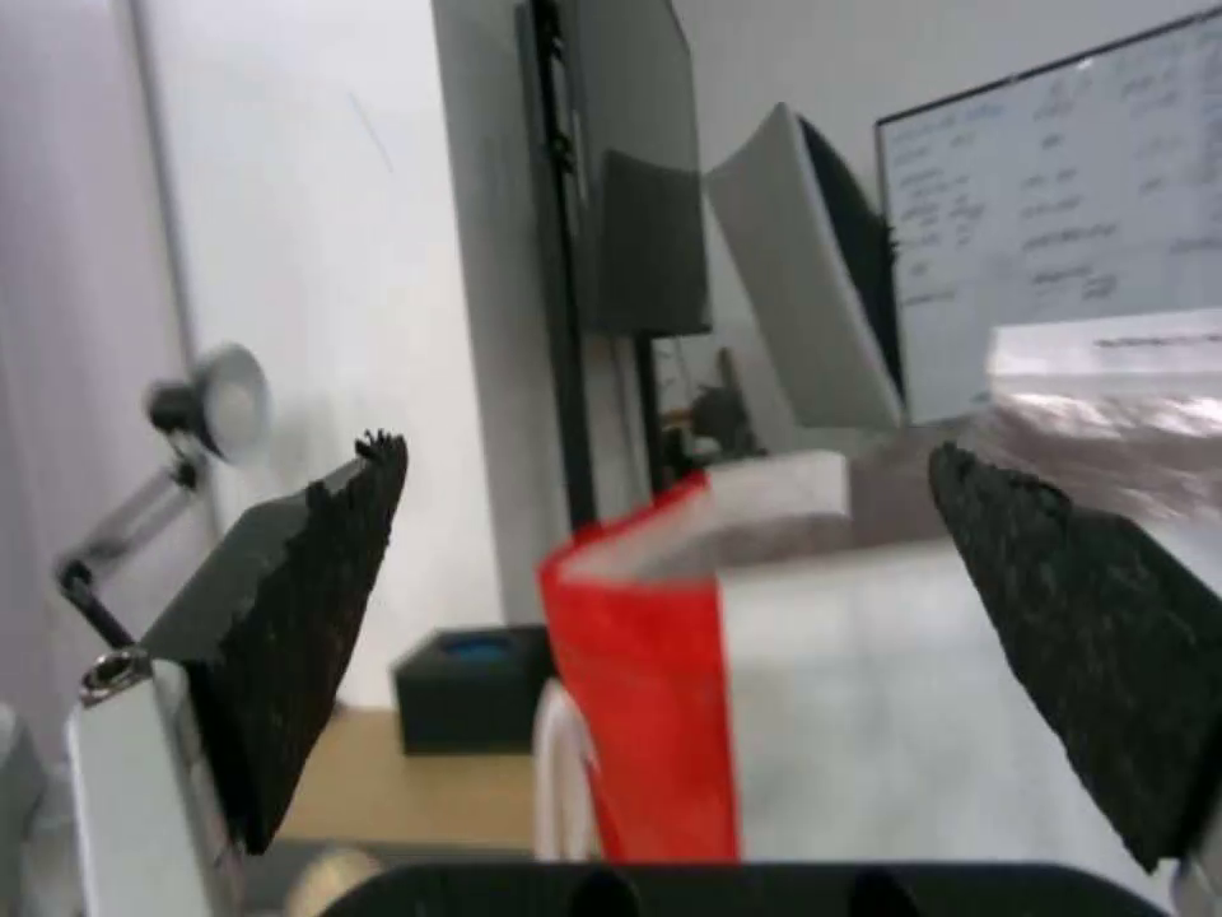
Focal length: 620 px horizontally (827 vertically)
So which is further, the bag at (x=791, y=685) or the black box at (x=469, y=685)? The black box
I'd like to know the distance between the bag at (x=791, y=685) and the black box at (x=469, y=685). About 27 in
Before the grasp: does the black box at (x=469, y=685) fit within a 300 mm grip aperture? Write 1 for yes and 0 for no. 1
